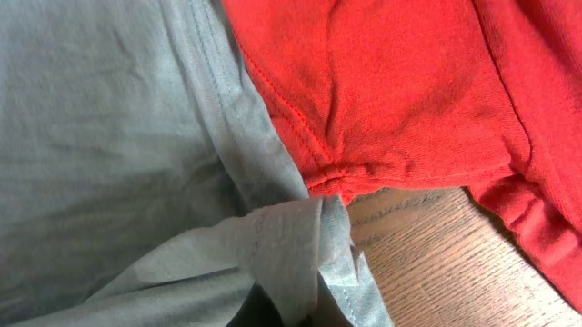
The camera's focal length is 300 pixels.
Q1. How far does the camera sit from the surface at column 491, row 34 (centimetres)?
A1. 12.3

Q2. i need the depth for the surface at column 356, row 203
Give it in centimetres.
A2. 14.1

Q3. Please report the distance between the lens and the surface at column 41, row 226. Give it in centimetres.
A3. 15.8

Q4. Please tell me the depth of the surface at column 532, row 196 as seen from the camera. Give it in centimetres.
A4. 12.5

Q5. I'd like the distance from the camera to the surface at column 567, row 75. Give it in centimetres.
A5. 12.2

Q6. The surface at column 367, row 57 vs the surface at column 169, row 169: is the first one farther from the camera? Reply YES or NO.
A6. NO.

